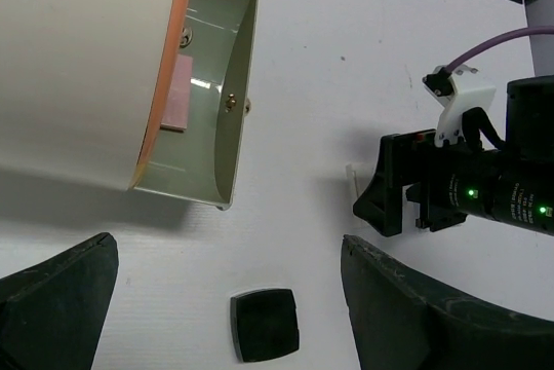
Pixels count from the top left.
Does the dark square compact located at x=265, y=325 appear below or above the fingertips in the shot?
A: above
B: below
B

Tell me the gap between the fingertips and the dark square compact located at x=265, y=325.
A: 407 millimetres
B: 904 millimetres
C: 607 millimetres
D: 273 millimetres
D

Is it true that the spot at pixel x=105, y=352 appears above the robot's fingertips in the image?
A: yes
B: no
B

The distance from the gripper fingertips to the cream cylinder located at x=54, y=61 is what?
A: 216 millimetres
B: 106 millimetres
B

